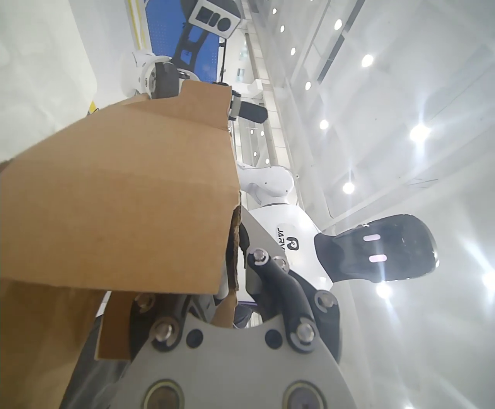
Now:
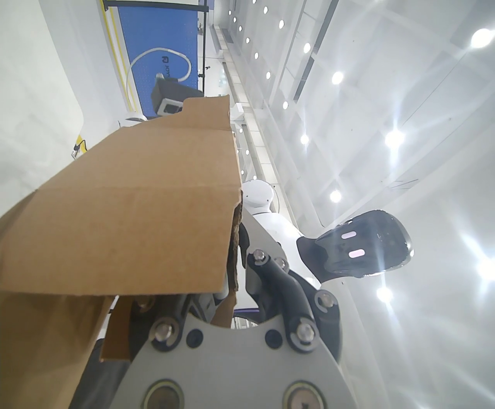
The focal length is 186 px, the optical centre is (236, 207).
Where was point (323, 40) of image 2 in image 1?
[356, 17]
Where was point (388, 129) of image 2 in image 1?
[414, 123]
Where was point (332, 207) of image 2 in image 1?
[343, 199]
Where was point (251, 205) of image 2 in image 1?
[269, 194]
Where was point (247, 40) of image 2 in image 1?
[274, 11]
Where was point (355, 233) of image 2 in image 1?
[379, 236]
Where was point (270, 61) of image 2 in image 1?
[296, 35]
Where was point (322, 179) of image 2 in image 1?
[337, 169]
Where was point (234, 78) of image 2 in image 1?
[256, 52]
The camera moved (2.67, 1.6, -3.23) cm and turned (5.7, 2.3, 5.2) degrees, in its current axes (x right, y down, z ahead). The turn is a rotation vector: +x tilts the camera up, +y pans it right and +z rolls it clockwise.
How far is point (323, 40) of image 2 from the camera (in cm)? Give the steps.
Same point in image 1: (356, 17)
Lens distortion: too large to triangulate
Estimated depth ≈ 407.8 cm
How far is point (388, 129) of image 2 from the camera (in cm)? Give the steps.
Same point in image 1: (414, 123)
Lens distortion: too large to triangulate
Estimated depth ≈ 324.6 cm
